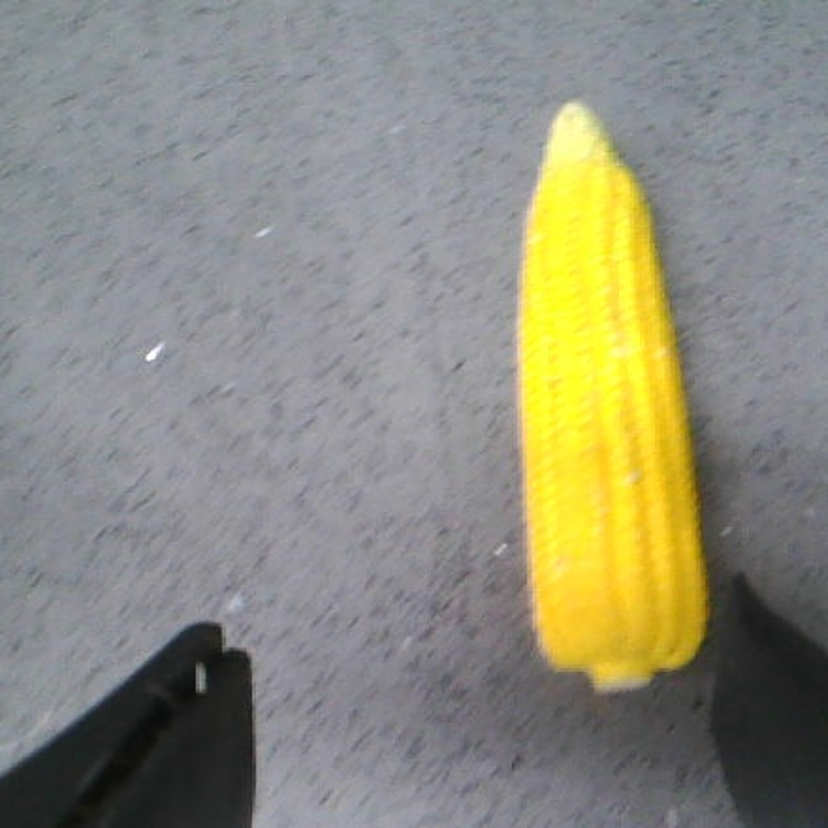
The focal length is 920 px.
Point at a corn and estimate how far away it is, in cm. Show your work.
Location: (610, 484)
Endpoints: (523, 404), (682, 387)
Apparent span = √((682 − 523)² + (404 − 387)²) = 160 px
Actual span ≈ 4.6 cm
Depth = focal length × actual span / apparent span = 920 × 4.6 / 160 = 26.4 cm
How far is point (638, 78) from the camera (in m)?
0.354
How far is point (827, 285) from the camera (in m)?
0.323
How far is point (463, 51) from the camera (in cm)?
35.9
